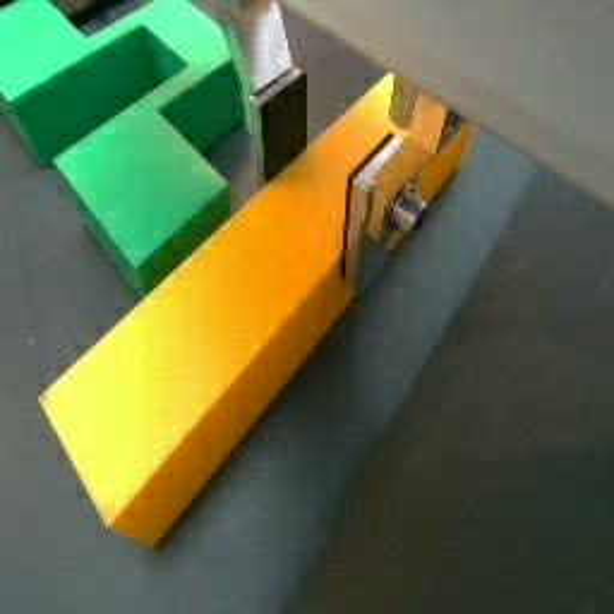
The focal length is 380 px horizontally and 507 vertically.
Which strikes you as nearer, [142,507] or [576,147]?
[576,147]

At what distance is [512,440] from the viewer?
0.101m

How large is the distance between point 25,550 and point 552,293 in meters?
0.190

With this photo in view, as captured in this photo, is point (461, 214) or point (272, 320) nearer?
point (272, 320)

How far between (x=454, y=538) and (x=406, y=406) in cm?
4.6

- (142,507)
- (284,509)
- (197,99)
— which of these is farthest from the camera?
(197,99)

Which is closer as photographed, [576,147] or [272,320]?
[576,147]

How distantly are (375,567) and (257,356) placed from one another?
55mm

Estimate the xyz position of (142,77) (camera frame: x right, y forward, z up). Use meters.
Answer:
(-0.091, 0.213, 0.099)

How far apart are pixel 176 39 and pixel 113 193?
8.4 centimetres

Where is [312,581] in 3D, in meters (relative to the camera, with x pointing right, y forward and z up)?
(0.004, 0.112, -0.062)

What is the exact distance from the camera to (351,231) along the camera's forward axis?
114 mm

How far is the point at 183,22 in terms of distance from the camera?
0.200 m

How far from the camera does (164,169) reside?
0.509 ft

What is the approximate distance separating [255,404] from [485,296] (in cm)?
9.7

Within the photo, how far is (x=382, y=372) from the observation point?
15.3 centimetres

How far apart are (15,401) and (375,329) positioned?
14.6 cm

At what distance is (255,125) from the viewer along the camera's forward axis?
13.4 centimetres

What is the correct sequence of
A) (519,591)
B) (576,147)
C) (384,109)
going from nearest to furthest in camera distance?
1. (576,147)
2. (519,591)
3. (384,109)

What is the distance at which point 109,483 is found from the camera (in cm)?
9.5

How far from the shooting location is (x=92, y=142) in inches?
6.32

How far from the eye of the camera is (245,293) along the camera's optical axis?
119 mm

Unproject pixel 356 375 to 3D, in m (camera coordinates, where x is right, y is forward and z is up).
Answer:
(0.023, 0.153, -0.021)
